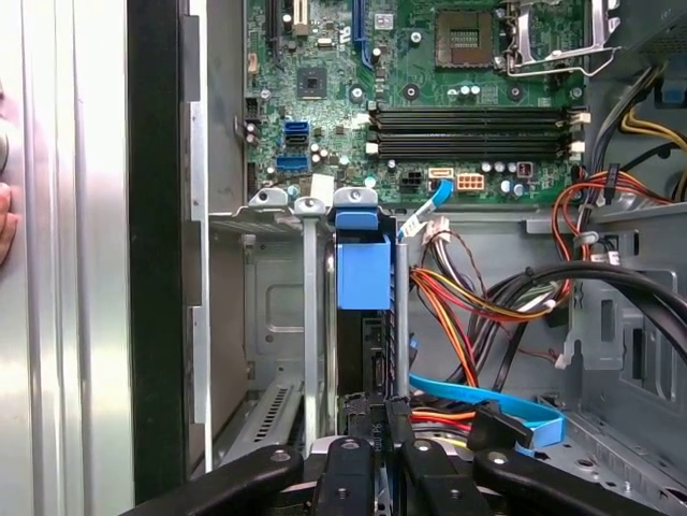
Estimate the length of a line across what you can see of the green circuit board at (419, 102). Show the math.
True span ≈ 24.1 cm
Endpoints: (251, 102), (584, 102)
Span in the image = 584 - 251 = 333 px
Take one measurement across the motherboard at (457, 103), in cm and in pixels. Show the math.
True span ≈ 24.4 cm
Endpoints: (246, 103), (584, 103)
Span in the image = 584 - 246 = 338 px
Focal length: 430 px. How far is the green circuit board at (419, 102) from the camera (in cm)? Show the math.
Depth = focal length · true span / span in the image = 430 · 24.1 / 333 = 31.1 cm
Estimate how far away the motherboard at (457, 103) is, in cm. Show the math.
Depth = focal length · true span / span in the image = 430 · 24.4 / 338 = 31.0 cm
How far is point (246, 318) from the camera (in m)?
0.324
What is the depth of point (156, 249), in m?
0.153
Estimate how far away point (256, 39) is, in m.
0.307
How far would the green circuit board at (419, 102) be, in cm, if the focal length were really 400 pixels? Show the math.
Depth = focal length · true span / span in the image = 400 · 24.1 / 333 = 28.9 cm
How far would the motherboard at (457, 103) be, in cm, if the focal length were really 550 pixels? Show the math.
Depth = focal length · true span / span in the image = 550 · 24.4 / 338 = 39.7 cm
